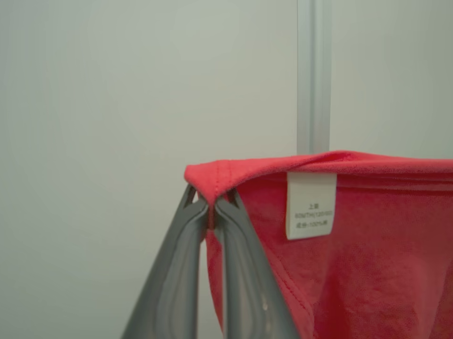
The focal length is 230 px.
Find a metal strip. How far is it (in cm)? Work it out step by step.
Position in the image: (314, 75)
Edges: (297, 77), (331, 77)
Size in the image = 331 - 297 = 34 px
Actual size ≈ 6.8 cm
Distance from the camera = focal length · actual size / size in the image = 230 · 6.8 / 34 = 46.0 cm
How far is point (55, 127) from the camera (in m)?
0.368
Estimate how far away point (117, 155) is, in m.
0.385
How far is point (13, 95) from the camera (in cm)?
35.7
